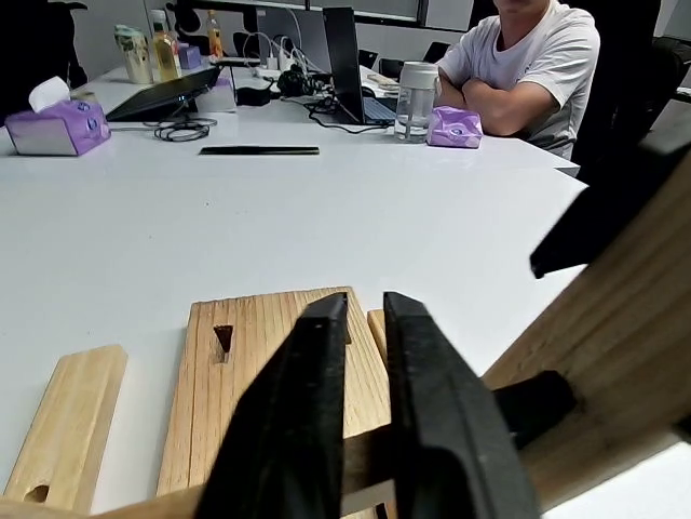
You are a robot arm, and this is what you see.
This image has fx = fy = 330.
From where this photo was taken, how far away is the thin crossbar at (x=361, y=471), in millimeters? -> ~78 mm
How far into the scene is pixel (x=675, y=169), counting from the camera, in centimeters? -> ~7.2 cm
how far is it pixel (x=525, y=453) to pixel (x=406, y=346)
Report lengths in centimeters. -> ~4.9 cm
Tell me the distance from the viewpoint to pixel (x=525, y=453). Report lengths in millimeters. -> ~87 mm
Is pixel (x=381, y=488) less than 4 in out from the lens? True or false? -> true
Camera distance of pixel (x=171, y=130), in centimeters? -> ~69.6 cm
